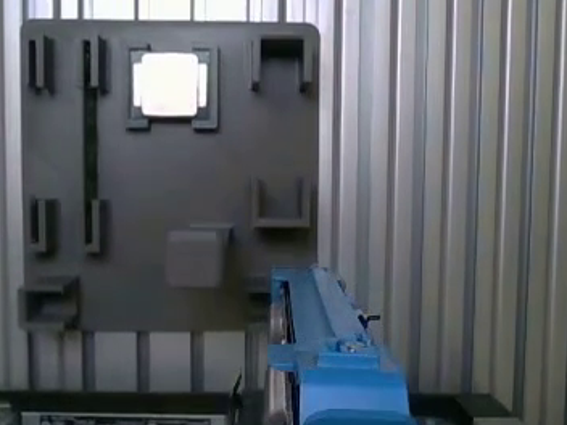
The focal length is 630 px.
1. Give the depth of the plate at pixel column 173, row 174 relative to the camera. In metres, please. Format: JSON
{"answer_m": 0.439}
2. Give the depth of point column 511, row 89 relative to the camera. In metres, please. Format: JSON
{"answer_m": 0.459}
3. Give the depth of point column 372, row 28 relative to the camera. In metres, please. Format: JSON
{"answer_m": 0.452}
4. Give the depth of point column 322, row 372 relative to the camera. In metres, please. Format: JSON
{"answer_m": 0.106}
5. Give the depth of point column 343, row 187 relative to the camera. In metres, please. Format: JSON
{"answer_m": 0.454}
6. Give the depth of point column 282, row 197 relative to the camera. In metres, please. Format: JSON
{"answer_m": 0.444}
